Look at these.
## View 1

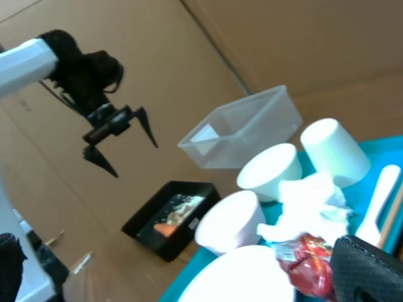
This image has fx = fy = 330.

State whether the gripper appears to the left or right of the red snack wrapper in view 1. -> left
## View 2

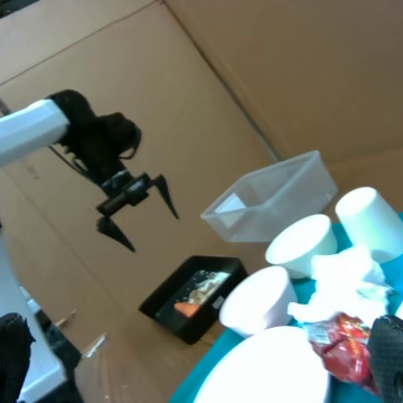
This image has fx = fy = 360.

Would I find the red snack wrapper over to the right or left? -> right
